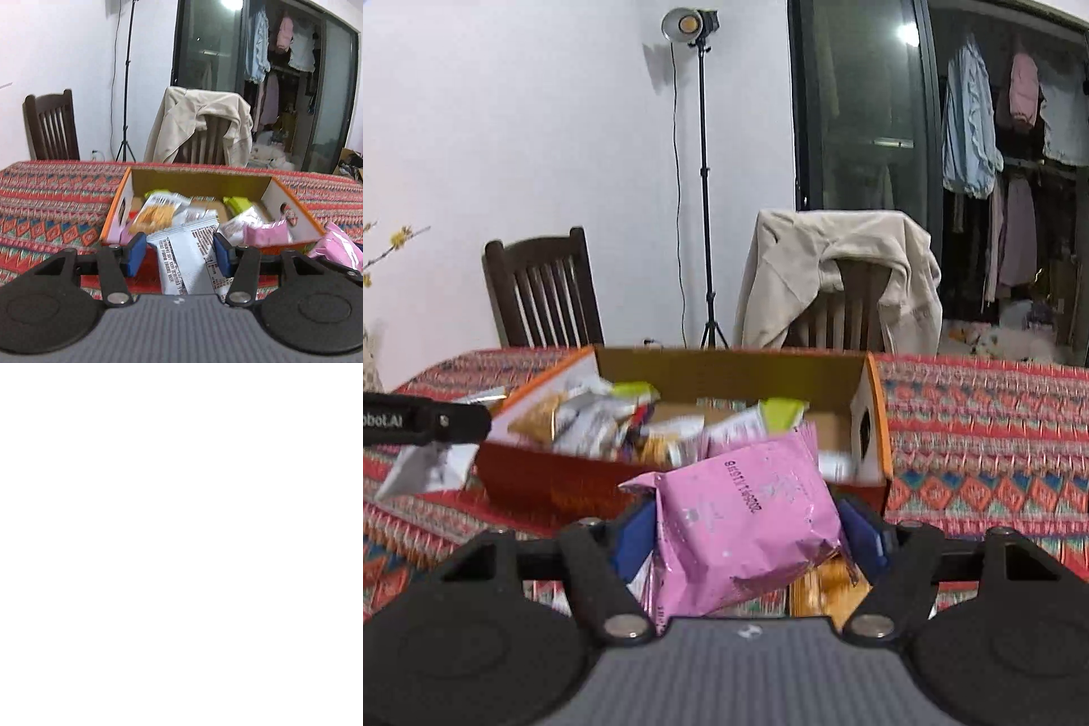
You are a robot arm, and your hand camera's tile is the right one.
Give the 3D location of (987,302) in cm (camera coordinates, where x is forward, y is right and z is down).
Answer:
(273.6, 197.8, -51.5)

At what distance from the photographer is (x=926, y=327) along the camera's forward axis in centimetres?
105.7

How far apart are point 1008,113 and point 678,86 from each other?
6.504 ft

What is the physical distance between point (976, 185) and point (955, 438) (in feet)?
7.564

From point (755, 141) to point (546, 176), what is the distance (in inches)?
39.89

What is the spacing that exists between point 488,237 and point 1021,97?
2718 millimetres

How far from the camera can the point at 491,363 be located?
69.9 centimetres

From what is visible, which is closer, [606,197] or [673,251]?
[606,197]

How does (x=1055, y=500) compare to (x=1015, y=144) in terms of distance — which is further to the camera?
(x=1015, y=144)

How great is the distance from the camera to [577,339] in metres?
1.173

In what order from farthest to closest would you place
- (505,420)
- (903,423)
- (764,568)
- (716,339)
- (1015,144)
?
1. (1015,144)
2. (716,339)
3. (903,423)
4. (505,420)
5. (764,568)

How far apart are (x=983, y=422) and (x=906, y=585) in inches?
16.66

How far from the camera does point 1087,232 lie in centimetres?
246.1

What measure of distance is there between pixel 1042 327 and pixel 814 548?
395.2 cm

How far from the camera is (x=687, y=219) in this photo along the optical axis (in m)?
1.744

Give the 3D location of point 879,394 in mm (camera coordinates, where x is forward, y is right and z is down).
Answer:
(318, 122, 24)

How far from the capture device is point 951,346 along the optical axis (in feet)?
9.147

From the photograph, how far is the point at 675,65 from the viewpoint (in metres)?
1.520

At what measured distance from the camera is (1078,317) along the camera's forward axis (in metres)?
2.634

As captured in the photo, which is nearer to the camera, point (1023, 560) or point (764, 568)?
point (1023, 560)

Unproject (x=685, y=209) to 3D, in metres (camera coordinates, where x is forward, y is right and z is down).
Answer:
(1.728, -0.179, -0.667)

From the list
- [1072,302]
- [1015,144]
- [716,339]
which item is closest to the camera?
[716,339]

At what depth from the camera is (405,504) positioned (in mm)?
307
